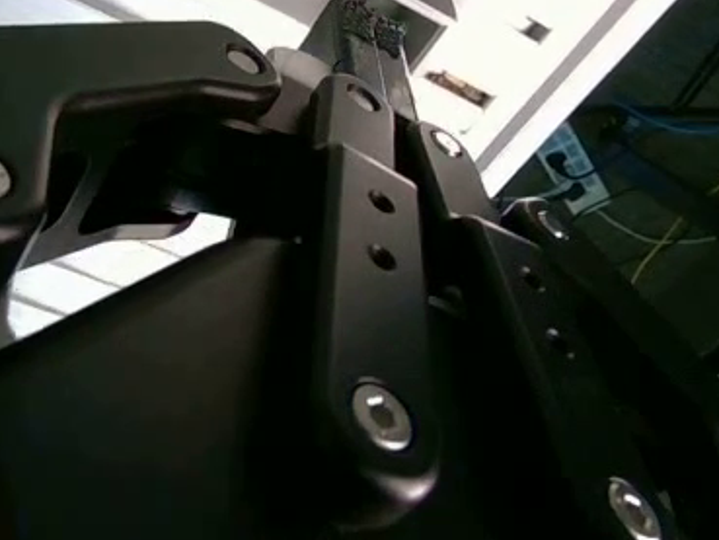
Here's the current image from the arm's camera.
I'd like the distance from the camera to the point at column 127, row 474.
Approximately 2.5 in
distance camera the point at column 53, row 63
Approximately 3.5 in
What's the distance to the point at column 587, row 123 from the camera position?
Approximately 53.7 in
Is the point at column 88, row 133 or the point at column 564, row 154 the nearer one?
The point at column 88, row 133
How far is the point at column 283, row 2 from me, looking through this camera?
Approximately 12.3 in
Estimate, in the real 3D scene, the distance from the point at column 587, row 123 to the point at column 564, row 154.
Approximately 3.1 in
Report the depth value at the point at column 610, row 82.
Approximately 51.2 in
